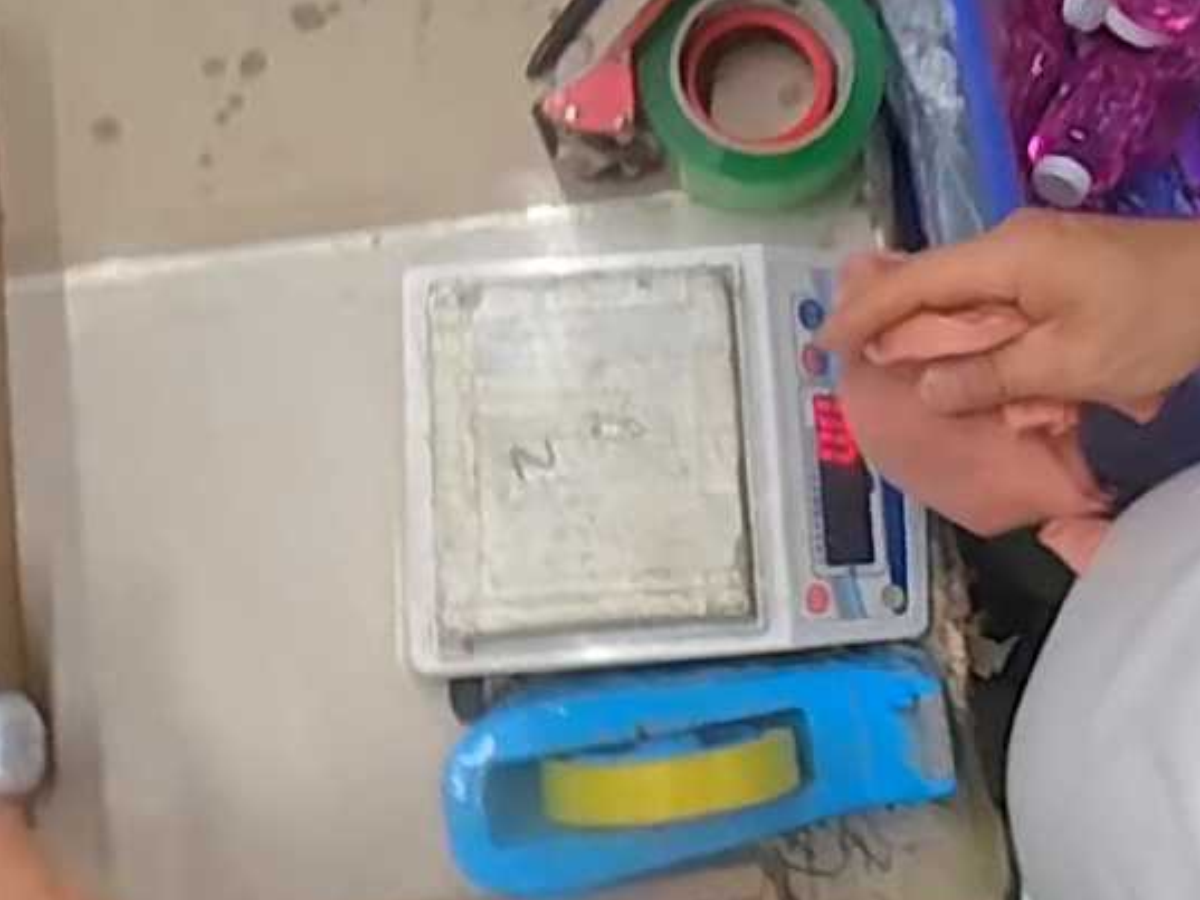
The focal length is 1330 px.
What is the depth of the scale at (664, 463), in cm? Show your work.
Edges: (400, 529), (924, 529)
Physical span ≈ 22.5 cm
Span in the image = 924 - 400 = 524 px
Depth = focal length · physical span / span in the image = 1330 · 22.5 / 524 = 57.1 cm
